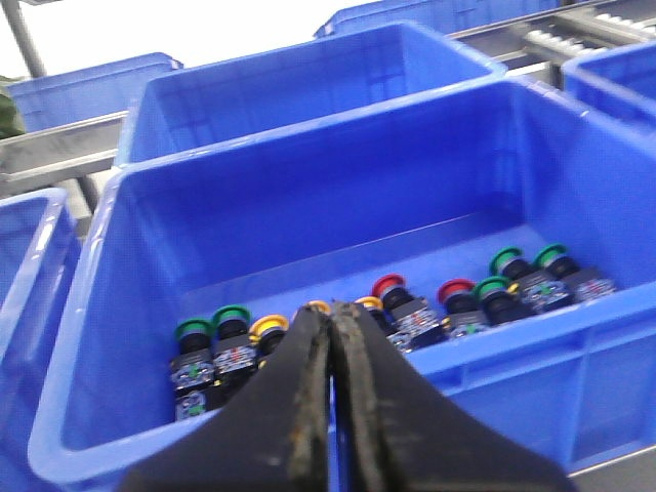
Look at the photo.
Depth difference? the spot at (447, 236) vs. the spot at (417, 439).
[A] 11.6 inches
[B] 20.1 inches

B

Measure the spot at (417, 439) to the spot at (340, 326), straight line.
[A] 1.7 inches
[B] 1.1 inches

A

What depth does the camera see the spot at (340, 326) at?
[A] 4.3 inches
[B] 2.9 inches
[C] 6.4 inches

A

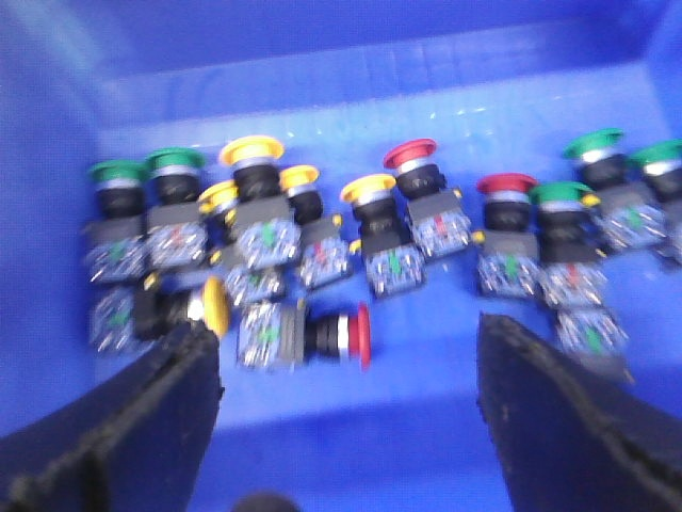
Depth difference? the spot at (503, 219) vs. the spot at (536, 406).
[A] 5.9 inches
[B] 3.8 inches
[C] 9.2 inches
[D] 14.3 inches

C

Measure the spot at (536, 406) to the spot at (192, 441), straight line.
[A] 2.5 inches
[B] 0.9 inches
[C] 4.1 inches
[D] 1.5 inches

A

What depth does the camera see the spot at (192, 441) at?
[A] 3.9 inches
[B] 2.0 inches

A

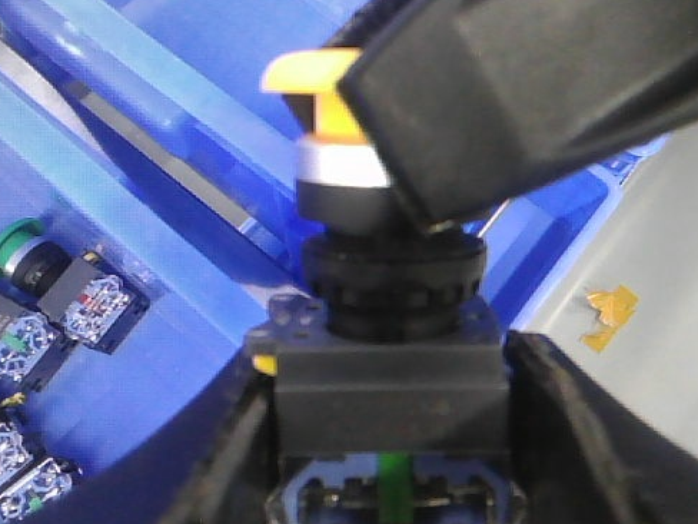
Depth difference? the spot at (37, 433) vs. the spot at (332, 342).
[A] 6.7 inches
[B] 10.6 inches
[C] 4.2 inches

B

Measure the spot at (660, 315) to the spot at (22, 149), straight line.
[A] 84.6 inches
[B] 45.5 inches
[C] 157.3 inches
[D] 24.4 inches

B

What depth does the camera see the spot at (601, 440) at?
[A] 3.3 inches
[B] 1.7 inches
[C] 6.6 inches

A

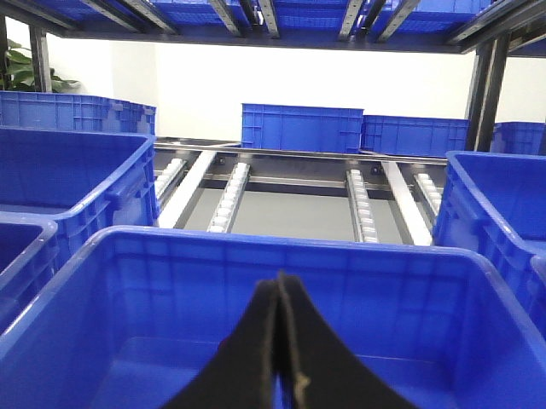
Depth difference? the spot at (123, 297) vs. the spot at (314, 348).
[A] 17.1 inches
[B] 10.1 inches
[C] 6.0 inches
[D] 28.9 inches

A

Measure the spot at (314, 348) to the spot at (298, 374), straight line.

0.3 inches

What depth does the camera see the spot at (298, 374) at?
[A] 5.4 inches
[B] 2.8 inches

B

